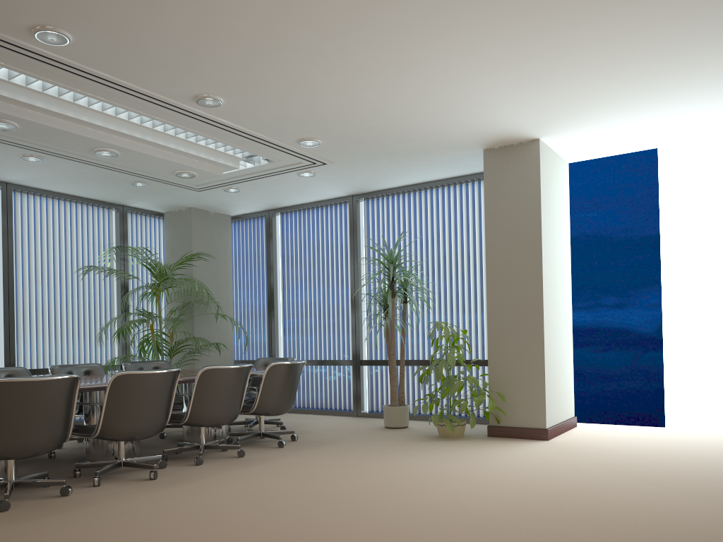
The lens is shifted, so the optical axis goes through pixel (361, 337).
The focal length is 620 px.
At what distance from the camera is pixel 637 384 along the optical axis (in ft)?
100

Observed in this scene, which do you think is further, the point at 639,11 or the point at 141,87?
the point at 141,87

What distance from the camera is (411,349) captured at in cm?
822

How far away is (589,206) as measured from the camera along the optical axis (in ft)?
102

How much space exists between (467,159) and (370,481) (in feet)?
13.2

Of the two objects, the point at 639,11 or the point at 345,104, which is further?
the point at 345,104

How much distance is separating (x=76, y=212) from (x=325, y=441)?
4.84 metres

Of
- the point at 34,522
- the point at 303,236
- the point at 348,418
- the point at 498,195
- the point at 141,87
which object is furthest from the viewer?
the point at 303,236

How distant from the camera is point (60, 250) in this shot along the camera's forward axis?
8199mm

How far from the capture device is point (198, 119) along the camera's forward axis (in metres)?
5.52

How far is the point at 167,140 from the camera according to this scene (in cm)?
595

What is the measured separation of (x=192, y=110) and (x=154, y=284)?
11.3 ft

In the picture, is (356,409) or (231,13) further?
(356,409)

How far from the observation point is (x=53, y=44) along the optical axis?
4.06 m

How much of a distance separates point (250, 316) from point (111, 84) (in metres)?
5.26

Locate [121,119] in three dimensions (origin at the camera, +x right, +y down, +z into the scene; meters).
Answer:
(-2.12, -1.92, 5.49)

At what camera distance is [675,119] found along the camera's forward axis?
19.0 feet

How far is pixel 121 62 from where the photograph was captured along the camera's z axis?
14.4 ft

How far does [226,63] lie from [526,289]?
3577 millimetres

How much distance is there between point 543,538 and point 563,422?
147 inches

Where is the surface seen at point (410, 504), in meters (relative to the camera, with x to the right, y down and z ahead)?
(0.31, 1.06, 3.93)

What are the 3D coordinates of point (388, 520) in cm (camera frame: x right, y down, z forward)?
(16, 106, 360)

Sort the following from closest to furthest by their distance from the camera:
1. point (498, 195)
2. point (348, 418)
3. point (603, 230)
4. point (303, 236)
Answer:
point (498, 195) → point (348, 418) → point (303, 236) → point (603, 230)
